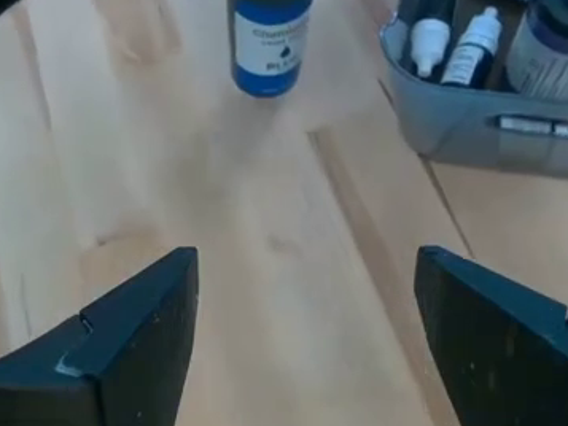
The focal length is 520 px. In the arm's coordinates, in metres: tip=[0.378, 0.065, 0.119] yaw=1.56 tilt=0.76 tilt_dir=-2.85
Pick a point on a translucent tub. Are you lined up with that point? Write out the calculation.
Translucent tub: at (559, 142)
Where the gripper would land, going straight down: (375, 331)
Error right in the image ≈ 0.075 m
Error up in the image ≈ 0.064 m
Image right, in the arm's axes = (cos(yaw), sin(yaw)) = (cos(1.56), sin(1.56)) = (0.011, 1.000)
Image up, in the arm's axes = (-sin(yaw), cos(yaw)) = (-1.000, 0.011)
Move = error right × image right + error up × image up = 0.075 × (0.011, 1.000) + 0.064 × (-1.000, 0.011) = (-0.063, 0.076) m
Target = tip + move = (0.378, 0.065) + (-0.063, 0.076) = (0.315, 0.141) m
Distance to move = √((-0.063)² + 0.076²) = 0.099 m
Lined up (within 0.02 m)? 0.099 ≥ 0.02, so no
